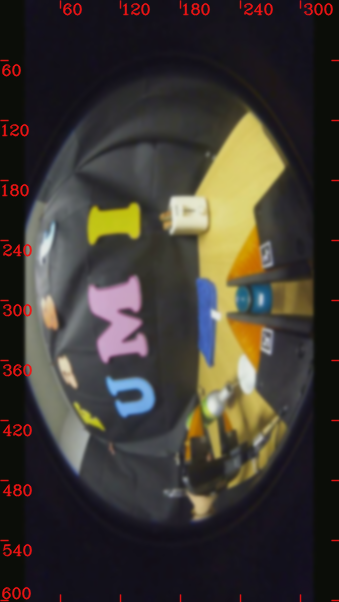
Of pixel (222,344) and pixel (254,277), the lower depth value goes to pixel (254,277).
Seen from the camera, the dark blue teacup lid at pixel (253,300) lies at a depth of 10.6 centimeters.
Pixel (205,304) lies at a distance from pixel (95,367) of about 60.8 centimeters.
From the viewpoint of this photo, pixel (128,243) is 45.0 centimeters away.
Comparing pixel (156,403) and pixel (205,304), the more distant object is pixel (156,403).
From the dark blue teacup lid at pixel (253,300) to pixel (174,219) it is 36.8 centimeters.
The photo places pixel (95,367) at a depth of 45.2 centimeters.
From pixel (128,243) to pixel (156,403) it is 78.7 centimeters.
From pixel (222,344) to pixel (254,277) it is 37.3 centimeters.
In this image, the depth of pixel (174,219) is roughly 37.2 centimeters.
